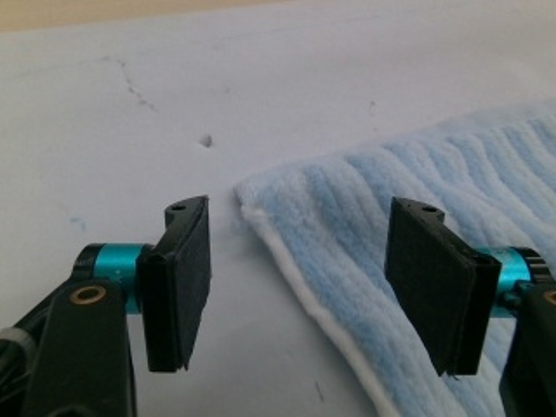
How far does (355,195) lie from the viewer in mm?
134

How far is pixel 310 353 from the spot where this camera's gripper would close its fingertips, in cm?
3.8

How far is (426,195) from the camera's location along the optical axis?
15.1 cm

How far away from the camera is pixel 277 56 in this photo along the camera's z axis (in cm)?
19.3

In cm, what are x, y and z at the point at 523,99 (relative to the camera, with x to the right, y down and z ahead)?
(13.2, -5.8, 20.6)

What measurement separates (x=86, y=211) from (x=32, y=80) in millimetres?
75

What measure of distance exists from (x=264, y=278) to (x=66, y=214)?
0.072 metres

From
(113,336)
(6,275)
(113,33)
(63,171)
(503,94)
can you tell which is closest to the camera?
(113,336)

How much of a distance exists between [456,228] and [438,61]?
117 millimetres

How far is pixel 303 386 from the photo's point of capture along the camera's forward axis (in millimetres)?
110

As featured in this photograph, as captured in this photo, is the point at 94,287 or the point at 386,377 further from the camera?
the point at 386,377

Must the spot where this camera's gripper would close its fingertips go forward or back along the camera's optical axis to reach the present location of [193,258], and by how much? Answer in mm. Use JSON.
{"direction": "back", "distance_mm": 31}

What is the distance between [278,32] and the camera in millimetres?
205

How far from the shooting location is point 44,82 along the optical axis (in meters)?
0.158

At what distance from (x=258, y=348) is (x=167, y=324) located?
50 millimetres

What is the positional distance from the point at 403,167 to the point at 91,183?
0.124 m

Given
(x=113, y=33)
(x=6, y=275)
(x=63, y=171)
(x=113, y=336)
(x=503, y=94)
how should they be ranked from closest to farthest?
(x=113, y=336) → (x=6, y=275) → (x=63, y=171) → (x=113, y=33) → (x=503, y=94)

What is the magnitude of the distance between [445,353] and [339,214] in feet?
0.195

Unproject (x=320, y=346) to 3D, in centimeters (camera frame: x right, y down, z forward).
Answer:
(1.3, 4.3, 11.7)

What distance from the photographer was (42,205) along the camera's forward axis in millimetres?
127

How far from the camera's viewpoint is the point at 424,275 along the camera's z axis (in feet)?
0.283

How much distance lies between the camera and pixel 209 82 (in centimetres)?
17.5

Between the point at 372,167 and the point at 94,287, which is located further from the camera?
the point at 372,167

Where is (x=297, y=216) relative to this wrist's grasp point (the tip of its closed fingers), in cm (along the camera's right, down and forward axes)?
(0.2, -0.3, 2.4)

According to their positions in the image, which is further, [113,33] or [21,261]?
[113,33]

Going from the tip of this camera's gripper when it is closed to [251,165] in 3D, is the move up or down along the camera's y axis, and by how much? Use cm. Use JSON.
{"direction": "up", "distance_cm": 2.3}

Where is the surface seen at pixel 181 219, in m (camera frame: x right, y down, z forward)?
(-0.022, 0.003, 0.085)
